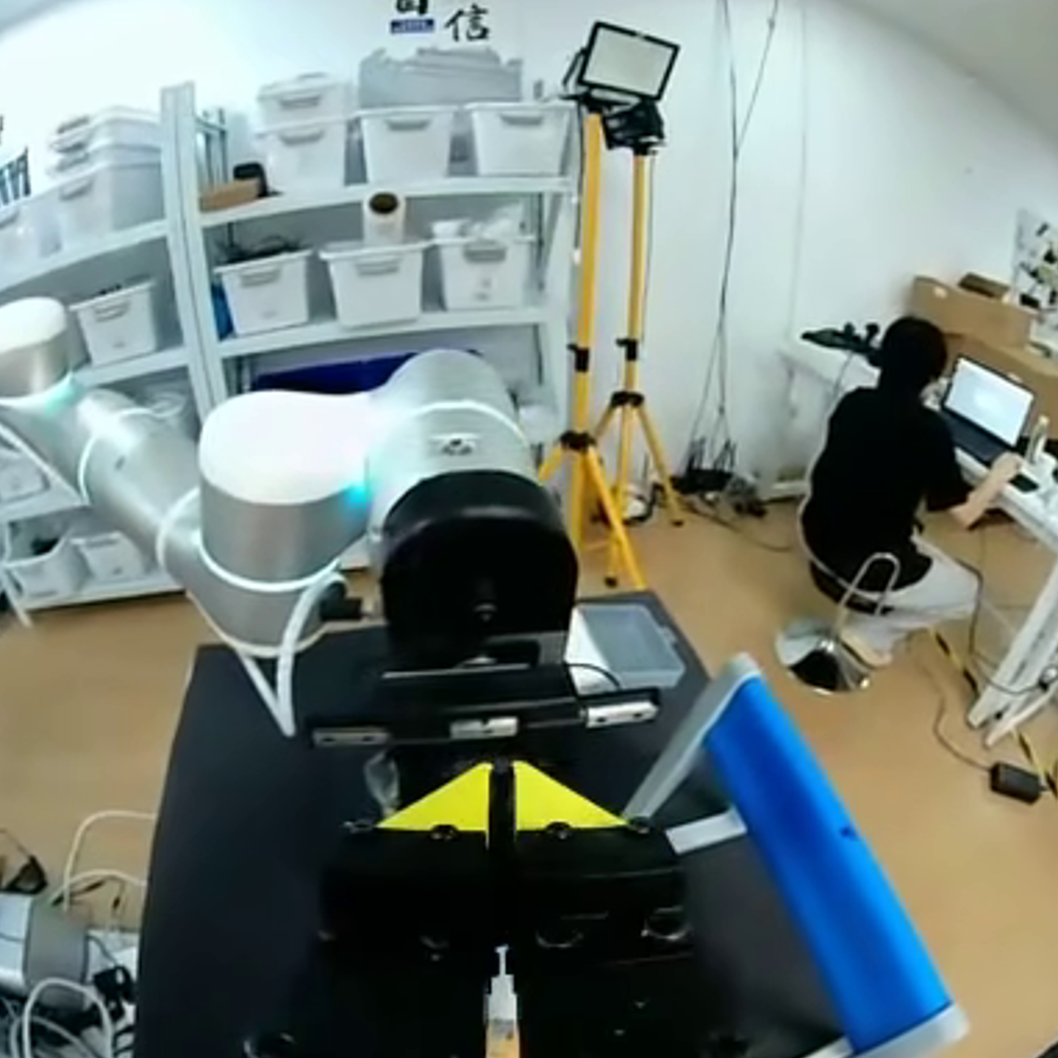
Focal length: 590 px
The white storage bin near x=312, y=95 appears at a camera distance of 126 cm.
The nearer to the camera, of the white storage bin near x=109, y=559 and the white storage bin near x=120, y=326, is the white storage bin near x=120, y=326.
